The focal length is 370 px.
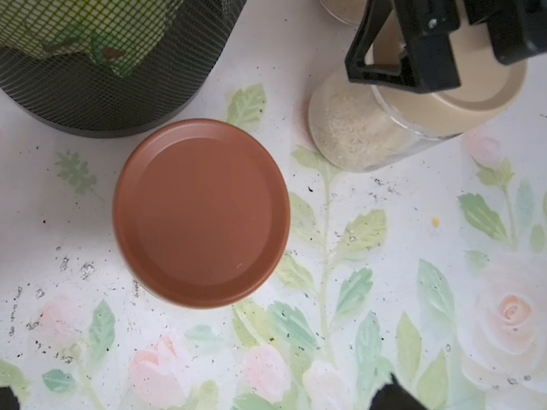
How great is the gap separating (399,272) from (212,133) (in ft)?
0.70

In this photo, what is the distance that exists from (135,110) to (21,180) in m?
0.10

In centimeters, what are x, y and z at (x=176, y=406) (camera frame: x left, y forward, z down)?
(6.8, 24.8, 13.1)

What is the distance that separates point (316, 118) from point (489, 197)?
172 millimetres

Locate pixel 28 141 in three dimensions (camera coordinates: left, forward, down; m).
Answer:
(0.179, 0.241, -0.044)

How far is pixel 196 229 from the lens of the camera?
160 mm

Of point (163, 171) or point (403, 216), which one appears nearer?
point (163, 171)

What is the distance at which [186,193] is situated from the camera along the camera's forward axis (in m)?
0.16

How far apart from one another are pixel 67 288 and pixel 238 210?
0.15m

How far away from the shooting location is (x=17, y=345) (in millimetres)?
219

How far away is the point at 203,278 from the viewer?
159mm

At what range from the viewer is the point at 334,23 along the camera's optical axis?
0.34 meters

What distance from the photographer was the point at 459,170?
0.36 metres

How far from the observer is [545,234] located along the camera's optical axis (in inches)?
14.74

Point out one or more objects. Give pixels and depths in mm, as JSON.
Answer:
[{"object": "bin", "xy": [55, 93], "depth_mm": 201}, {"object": "red-lidded jar", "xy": [201, 212], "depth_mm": 161}]

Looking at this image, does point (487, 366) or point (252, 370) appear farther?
point (487, 366)

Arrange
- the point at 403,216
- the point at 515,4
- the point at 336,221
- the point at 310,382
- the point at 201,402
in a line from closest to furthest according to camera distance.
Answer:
1. the point at 515,4
2. the point at 201,402
3. the point at 310,382
4. the point at 336,221
5. the point at 403,216

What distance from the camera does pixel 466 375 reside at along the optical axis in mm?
326
